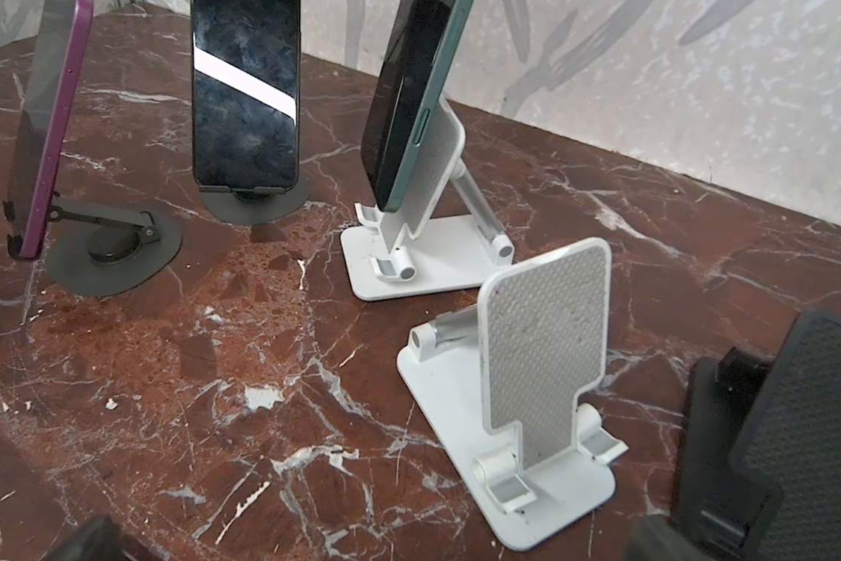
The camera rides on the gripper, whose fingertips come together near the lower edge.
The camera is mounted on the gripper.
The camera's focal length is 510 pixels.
lateral correction for the dark phone at column 244, row 70 = left
gripper-closest of the purple phone at column 48, row 110 and the teal phone at column 418, row 85 = the teal phone
remaining stroke from the fingertips to the dark phone at column 244, row 70 = 28.8 cm
Up or down in image to aim the jaws at the dark phone at column 244, row 70 = up
fingertip plane to the white phone stand at column 425, row 265 = 23.6 cm
